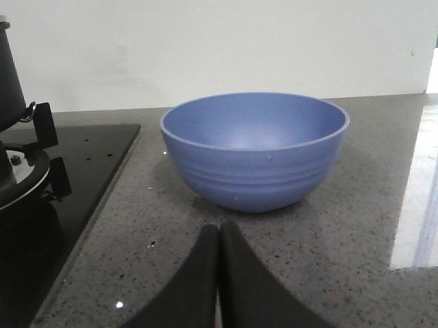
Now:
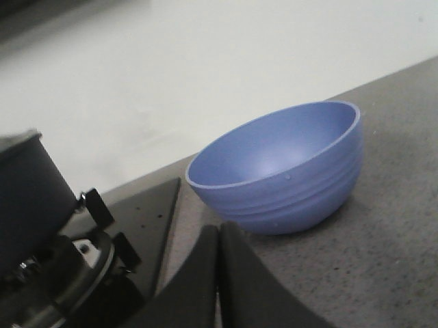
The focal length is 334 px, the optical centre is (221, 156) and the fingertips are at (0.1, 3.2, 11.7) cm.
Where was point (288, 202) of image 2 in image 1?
[258, 181]
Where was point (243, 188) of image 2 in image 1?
[221, 153]
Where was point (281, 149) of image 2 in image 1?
[259, 130]
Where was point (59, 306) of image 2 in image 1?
out of view
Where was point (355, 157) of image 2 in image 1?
[330, 160]
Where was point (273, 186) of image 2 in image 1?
[251, 161]
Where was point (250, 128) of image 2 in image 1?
[235, 99]
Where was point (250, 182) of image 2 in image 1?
[231, 149]
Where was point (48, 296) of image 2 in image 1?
out of view
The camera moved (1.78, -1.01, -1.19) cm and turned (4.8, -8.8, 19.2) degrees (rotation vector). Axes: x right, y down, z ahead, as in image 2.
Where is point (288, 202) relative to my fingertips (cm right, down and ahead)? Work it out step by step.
Match in image 1: (258, 181)
Lens distortion: small
Without the rotation = (258, 181) rotated by (-4.8, 8.8, -19.2) degrees = (322, 187)
Parallax in x = 322 - 288 = 34 px
Pixels from centre = 322 - 221 = 101 px
Depth = (focal length * move right - pixels from centre * move ahead) / parallax = (334 * 1.78 - 101 * (-1.19)) / 34 = (594.52 - (-120.19)) / 34 = 714.71 / 34 = 21.0 cm
Right of the camera = (x - centre x) * depth / focal length = (288 - 221) * 21.0 / 334 = 4.2 cm
Down from the camera = (y - centre y) * depth / focal length = (202 - 156) * 21.0 / 334 = 2.9 cm
From the fingertips = (right, down, depth) - fingertips = (4.2, 2.9, 21.0) - (0.1, 3.2, 11.7) = (4.1, -0.3, 9.3) cm
Between the fingers? no
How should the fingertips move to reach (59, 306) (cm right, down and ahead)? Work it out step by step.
Match in image 1: out of view, so can't triangulate
Depth: about 29.6 cm
Right of the camera: about -14.2 cm
Down from the camera: about 13.1 cm
From the fingertips = (right, down, depth) - fingertips = (-14.2, 13.1, 29.6) - (0.1, 3.2, 11.7) = (-14.3, 9.9, 17.9) cm
Between the fingers? no
